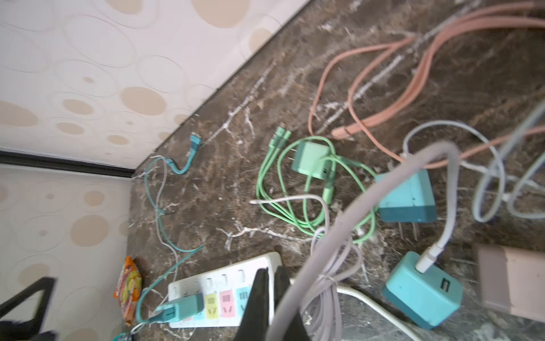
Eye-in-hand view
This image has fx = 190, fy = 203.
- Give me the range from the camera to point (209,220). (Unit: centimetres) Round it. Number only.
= 41
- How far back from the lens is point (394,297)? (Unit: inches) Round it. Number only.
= 7
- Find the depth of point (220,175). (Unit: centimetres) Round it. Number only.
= 41
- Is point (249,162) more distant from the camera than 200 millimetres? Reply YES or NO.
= YES.
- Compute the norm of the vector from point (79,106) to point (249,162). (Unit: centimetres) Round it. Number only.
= 50
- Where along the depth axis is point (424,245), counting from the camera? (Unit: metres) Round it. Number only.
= 0.19
